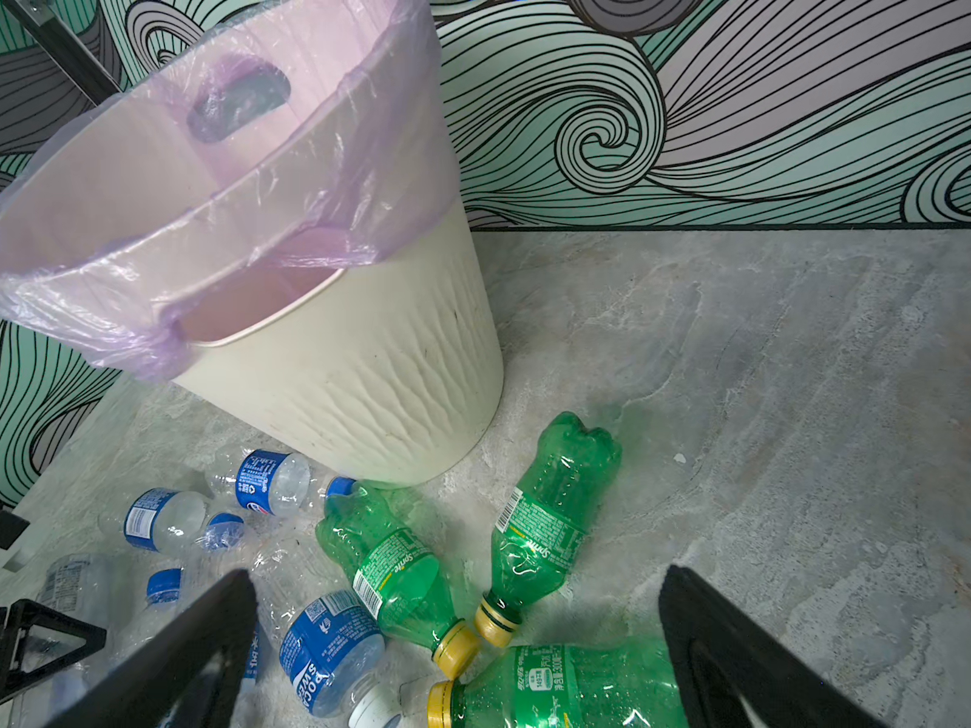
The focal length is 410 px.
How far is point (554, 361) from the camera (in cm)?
41.9
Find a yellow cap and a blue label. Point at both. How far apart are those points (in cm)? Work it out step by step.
Yellow cap: pixel (457, 650), depth ≈ 27.3 cm
Blue label: pixel (332, 625), depth ≈ 29.2 cm
Difference across the image ≈ 8.9 cm
Depth difference = 29.2 − 27.3 = 1.9 cm
Distance = √(difference across the image² + depth difference²) = √(8.9² + 1.9²) = 9.1 cm
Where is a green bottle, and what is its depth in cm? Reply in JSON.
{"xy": [542, 524], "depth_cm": 28.3}
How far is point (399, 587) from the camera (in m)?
0.291
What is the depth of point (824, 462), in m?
0.301
